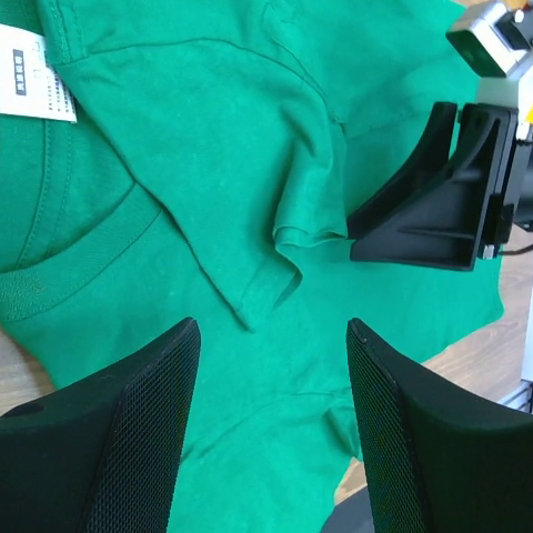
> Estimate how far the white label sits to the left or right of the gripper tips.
9.3 centimetres left
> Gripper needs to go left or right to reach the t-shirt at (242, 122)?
Left
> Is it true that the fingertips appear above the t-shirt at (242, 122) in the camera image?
No
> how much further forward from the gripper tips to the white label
7.7 centimetres
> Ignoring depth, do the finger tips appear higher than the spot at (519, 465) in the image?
Yes
